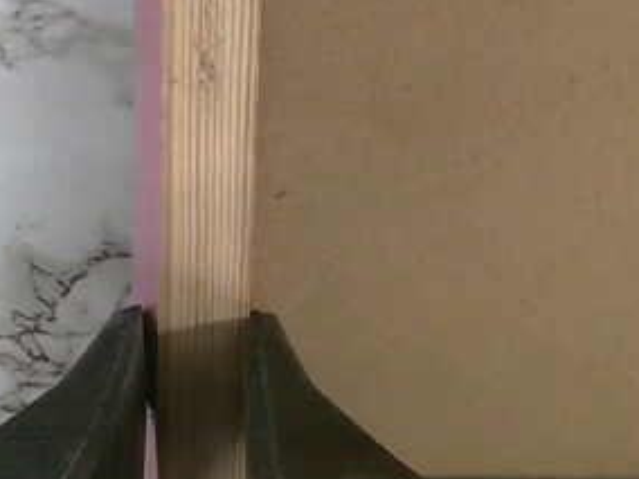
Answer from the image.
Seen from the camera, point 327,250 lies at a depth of 16.0cm.
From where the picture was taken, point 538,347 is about 17.8cm away.
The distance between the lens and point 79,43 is 19.0cm.
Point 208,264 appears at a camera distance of 14.2cm.
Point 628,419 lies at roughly 19.2cm from the camera.
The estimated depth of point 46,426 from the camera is 9.2cm.
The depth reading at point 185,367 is 14.0cm.
